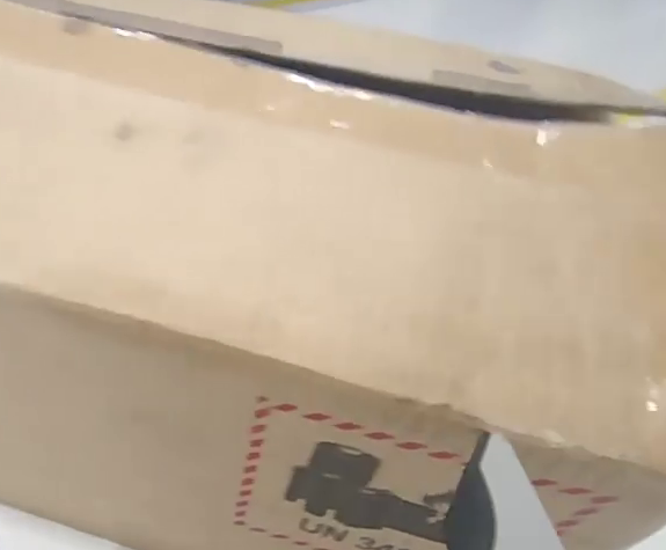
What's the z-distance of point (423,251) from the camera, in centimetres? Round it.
The camera is 18 centimetres from point (423,251).
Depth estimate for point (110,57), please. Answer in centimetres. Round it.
Around 20 centimetres.
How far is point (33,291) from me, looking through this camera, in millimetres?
Its depth is about 138 millimetres.
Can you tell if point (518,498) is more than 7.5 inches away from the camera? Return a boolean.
False
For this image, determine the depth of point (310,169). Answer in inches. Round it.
It's 7 inches away.
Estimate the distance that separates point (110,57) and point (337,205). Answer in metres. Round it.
The distance is about 0.10 metres.
